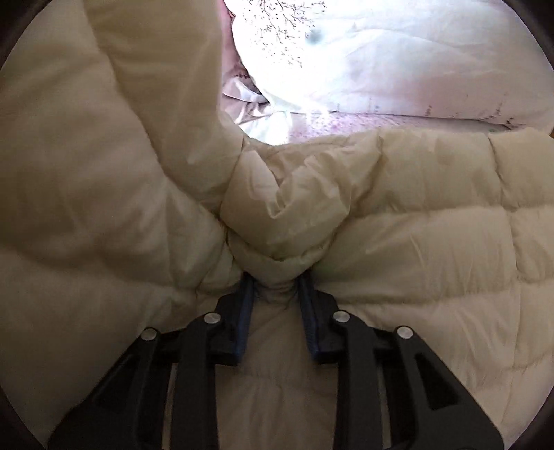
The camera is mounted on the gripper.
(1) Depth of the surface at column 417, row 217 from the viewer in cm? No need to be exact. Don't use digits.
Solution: nine centimetres
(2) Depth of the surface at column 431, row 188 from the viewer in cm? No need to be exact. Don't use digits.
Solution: eight centimetres
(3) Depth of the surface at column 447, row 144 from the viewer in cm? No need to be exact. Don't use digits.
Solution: eight centimetres
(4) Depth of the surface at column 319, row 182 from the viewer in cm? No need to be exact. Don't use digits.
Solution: nine centimetres
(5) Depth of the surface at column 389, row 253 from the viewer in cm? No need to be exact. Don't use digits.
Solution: eight centimetres
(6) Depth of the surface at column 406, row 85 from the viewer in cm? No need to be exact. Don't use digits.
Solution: fourteen centimetres
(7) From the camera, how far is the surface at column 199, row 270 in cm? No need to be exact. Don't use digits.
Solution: nine centimetres
